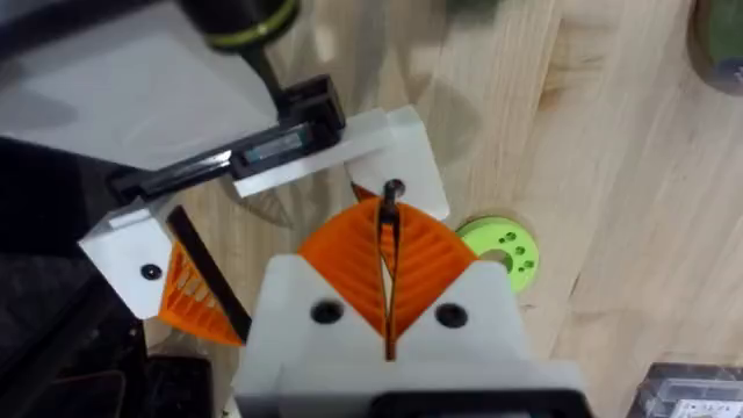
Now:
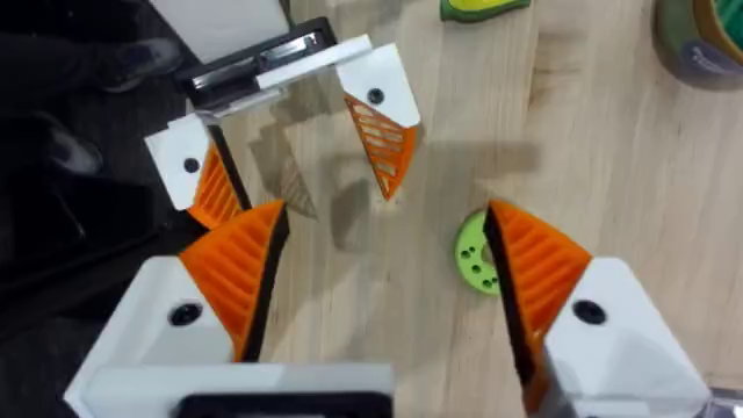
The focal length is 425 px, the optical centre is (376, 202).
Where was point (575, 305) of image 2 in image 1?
on the gripper
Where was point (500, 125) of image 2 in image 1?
[505, 128]
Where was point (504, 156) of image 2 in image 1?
[505, 161]
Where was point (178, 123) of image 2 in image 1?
[125, 225]
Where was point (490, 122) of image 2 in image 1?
[494, 124]
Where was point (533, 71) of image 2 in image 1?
[548, 69]
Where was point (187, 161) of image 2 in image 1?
[145, 268]
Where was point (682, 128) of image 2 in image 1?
[694, 134]
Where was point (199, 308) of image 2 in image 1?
on the gripper
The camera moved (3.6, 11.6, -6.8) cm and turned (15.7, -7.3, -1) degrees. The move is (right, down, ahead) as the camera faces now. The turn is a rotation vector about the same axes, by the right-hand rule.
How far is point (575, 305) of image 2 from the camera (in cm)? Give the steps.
Same point in image 1: it moves with the camera, so can't triangulate
Estimated depth ≈ 12.2 cm
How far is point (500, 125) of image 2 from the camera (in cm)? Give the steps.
Same point in image 1: (505, 128)
Lens distortion: small
With the camera's turn undone = (505, 128) rotated by (-15.7, 7.3, 1) degrees = (566, 248)
Parallax in y = 248 - 125 = 123 px
Pixels from centre = 248 - 202 = 46 px
Depth = (focal length * move down - pixels from centre * move ahead) / parallax = (425 * 11.6 - 46 * (-6.8)) / 123 = (4930 - (-312.8)) / 123 = 5242.8 / 123 = 42.6 cm
